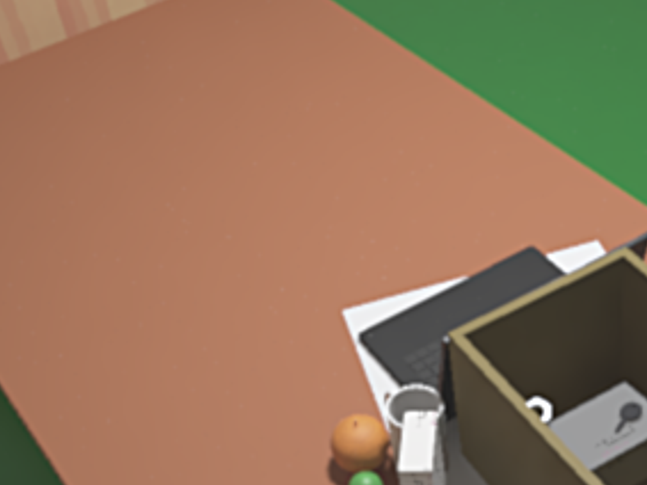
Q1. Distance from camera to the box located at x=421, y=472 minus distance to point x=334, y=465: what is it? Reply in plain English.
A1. Close to -0.8 feet.

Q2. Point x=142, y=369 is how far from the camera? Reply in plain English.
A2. 5.5 feet from the camera.

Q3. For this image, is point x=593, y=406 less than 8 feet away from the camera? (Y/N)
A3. Y

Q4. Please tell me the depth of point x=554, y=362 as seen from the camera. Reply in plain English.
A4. The camera is 4.7 feet from point x=554, y=362.

